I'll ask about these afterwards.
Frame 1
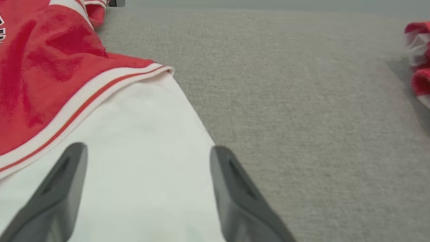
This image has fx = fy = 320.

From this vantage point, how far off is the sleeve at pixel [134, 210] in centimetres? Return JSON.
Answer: {"value_cm": 13.5}
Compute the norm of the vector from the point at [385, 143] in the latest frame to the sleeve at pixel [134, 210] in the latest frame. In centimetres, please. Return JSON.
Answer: {"value_cm": 14.7}
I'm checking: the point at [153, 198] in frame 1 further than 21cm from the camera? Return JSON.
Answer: {"value": false}
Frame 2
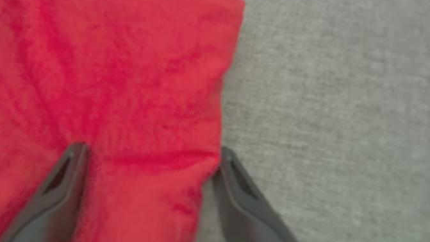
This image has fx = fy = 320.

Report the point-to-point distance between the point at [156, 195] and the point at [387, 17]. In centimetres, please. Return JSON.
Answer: {"value_cm": 11.4}
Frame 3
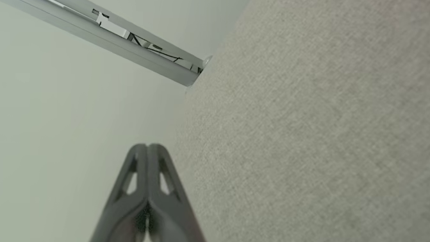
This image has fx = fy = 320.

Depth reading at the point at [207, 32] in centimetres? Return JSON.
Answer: {"value_cm": 68.0}
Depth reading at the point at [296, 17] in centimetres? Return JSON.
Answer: {"value_cm": 26.6}
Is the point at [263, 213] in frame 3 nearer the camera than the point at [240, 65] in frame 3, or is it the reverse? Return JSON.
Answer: {"value": "point at [263, 213] in frame 3"}
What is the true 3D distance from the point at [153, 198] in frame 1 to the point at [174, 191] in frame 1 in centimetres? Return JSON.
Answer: {"value_cm": 1.1}
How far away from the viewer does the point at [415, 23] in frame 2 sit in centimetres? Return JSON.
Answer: {"value_cm": 13.7}
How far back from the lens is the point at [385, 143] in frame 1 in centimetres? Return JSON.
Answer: {"value_cm": 19.8}
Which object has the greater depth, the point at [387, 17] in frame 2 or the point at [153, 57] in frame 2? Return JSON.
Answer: {"value": "point at [387, 17] in frame 2"}
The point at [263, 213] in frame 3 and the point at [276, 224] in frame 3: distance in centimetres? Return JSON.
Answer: {"value_cm": 1.3}
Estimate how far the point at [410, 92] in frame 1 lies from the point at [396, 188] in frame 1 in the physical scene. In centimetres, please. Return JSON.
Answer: {"value_cm": 9.9}
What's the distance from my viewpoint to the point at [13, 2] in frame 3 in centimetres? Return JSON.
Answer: {"value_cm": 53.8}
